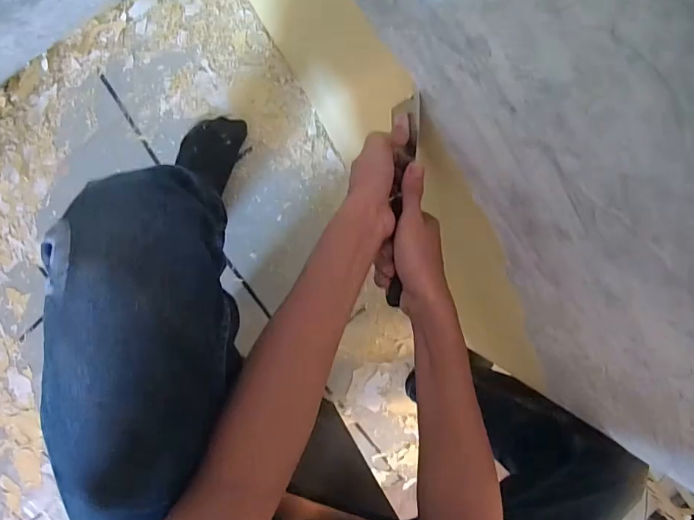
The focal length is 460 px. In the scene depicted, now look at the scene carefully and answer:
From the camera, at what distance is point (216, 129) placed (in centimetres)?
69.4

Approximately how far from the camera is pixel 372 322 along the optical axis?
2.811 feet

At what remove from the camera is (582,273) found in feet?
1.101

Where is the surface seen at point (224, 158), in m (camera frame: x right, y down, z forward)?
(-0.191, -0.162, 0.684)

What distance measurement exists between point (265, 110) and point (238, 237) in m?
0.219

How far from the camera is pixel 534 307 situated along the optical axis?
447mm

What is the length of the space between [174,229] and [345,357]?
65.2 centimetres

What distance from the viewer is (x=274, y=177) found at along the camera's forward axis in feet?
2.454

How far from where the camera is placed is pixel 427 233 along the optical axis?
418mm

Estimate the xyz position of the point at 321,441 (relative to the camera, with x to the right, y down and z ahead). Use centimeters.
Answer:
(-4.1, 29.0, 68.7)

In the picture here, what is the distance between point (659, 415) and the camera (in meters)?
0.316

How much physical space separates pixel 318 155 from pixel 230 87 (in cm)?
18.9

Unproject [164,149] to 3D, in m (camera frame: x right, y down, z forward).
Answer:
(-0.297, -0.185, 0.686)

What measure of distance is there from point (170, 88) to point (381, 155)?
1.479ft

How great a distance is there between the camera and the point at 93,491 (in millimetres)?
225

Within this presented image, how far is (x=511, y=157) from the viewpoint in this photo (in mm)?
342
